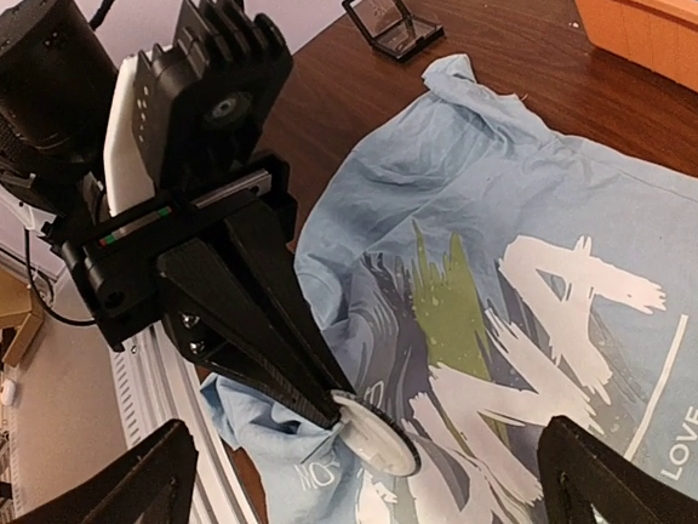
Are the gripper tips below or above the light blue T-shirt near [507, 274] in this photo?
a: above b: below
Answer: b: below
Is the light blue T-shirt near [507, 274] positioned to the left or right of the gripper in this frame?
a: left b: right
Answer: b: right
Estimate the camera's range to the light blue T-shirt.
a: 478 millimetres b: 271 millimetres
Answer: b: 271 millimetres
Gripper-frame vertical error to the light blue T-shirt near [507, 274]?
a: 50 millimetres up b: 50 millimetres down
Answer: b: 50 millimetres down
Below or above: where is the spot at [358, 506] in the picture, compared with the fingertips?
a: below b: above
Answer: a: below
